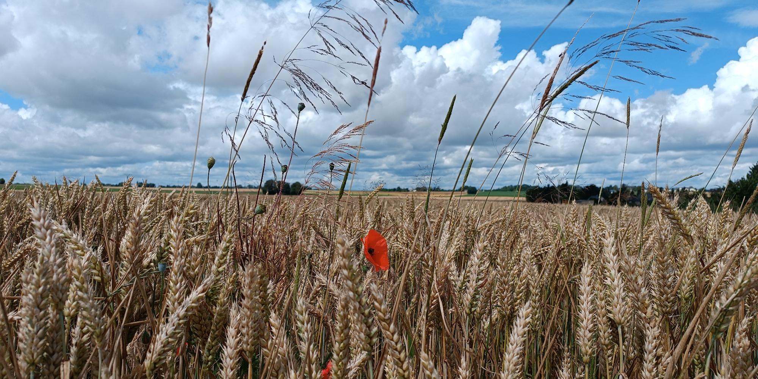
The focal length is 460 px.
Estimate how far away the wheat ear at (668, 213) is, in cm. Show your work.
Endpoints: (649, 183), (691, 244)
True size ~ 6.6 cm
Size in the image = sqrt((691 - 649)**2 + (244 - 183)**2) = 74 px
Distance = focal length * true size / size in the image = 460 * 6.6 / 74 = 41.0 cm
